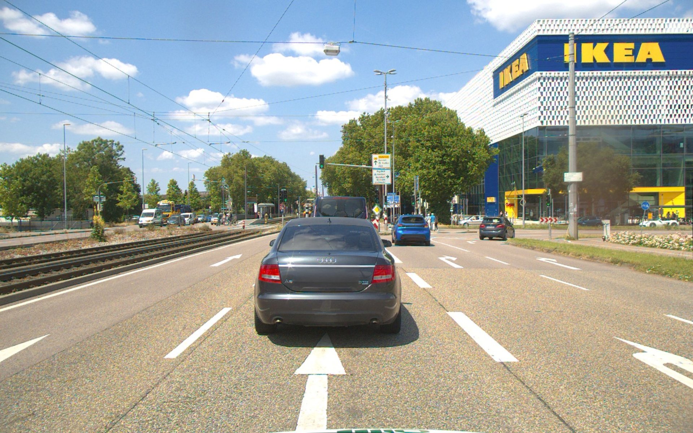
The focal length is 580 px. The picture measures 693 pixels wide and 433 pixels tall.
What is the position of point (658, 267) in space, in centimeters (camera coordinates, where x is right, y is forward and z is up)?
(837, 1593, -142)

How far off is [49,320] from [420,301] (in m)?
5.74

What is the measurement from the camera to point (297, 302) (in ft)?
21.3

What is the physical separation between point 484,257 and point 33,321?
1504 centimetres

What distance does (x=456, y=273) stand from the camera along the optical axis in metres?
14.9

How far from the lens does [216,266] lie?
16.9 metres

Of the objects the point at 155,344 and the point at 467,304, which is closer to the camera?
the point at 155,344

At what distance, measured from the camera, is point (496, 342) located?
22.8 feet

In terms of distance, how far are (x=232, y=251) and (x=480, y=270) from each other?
36.7 ft

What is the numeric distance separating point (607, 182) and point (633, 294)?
73580 mm

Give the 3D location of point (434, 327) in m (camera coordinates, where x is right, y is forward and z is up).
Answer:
(1.09, 7.80, -1.47)

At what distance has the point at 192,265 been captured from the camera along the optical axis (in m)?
16.9

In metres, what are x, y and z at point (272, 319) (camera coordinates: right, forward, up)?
(-0.92, 6.67, -1.16)

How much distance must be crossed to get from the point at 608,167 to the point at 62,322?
79.9 metres

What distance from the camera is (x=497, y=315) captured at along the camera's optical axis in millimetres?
8784

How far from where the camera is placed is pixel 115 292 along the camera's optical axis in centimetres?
1104

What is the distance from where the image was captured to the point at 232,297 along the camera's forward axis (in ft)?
34.0

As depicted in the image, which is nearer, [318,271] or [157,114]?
[318,271]

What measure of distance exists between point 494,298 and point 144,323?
237 inches

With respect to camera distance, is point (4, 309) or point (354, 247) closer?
point (354, 247)

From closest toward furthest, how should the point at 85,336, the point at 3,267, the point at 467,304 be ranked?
the point at 85,336 < the point at 467,304 < the point at 3,267

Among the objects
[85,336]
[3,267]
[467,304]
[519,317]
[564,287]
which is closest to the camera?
[85,336]

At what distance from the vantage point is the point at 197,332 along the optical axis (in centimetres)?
726
